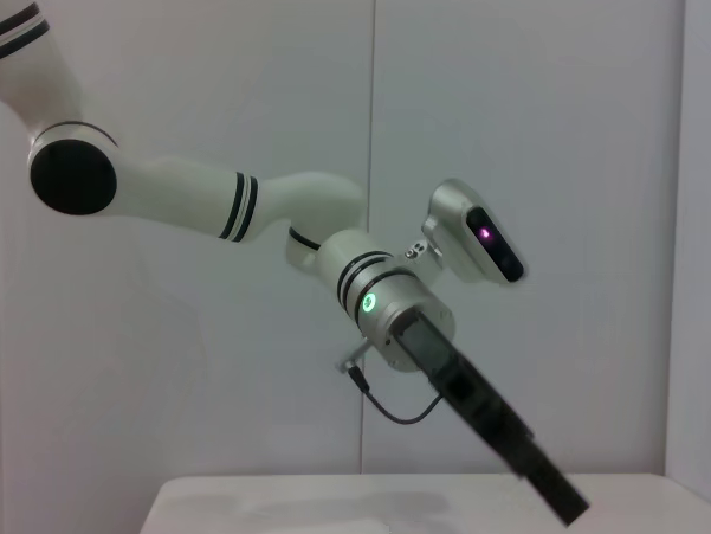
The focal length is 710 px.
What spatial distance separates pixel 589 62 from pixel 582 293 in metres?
0.258

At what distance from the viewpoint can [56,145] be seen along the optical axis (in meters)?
0.431

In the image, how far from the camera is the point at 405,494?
30.80 inches

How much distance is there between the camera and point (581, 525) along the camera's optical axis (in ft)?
2.389

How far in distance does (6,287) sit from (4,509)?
238 mm

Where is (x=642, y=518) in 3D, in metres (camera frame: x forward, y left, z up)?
(0.762, -0.302, -0.264)

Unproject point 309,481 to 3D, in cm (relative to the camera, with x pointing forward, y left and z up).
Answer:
(80.0, 5.1, -23.8)

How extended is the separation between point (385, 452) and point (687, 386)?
35.9cm

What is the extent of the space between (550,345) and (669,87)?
319 mm

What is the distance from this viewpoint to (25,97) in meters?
0.442

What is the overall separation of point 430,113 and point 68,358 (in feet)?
1.525

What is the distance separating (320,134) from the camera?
0.759 m

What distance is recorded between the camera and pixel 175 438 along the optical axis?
790 millimetres

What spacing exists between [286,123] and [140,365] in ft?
0.992

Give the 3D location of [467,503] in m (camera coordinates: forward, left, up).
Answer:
(0.765, -0.119, -0.251)

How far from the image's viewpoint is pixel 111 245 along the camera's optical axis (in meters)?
0.753

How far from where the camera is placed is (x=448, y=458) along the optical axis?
2.767 feet

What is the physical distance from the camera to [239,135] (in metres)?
0.748
